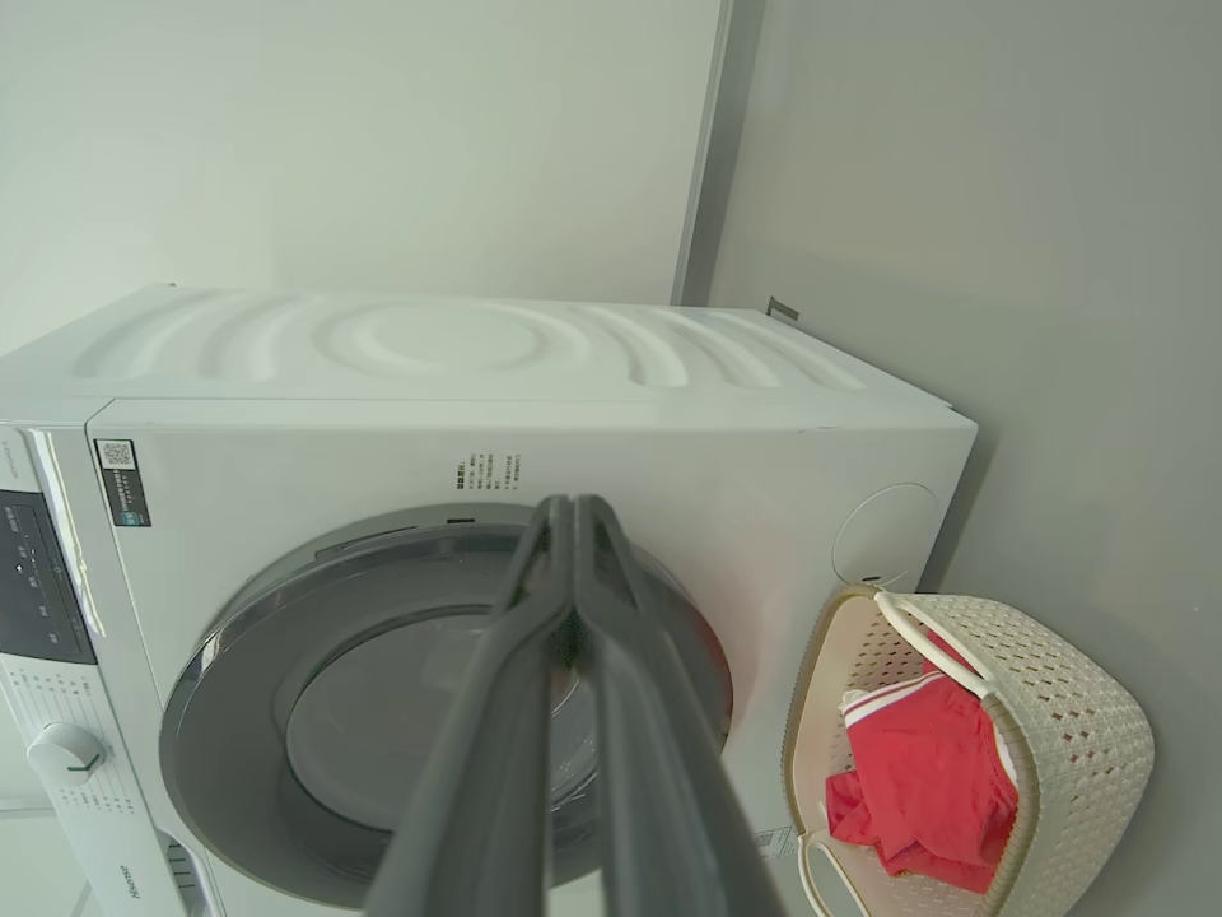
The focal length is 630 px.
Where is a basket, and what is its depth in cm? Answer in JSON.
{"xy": [1068, 721], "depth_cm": 37.7}
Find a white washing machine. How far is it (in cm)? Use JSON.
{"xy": [237, 475], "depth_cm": 41.6}
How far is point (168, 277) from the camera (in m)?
0.87
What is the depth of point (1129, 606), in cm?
41.8
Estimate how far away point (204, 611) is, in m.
0.45
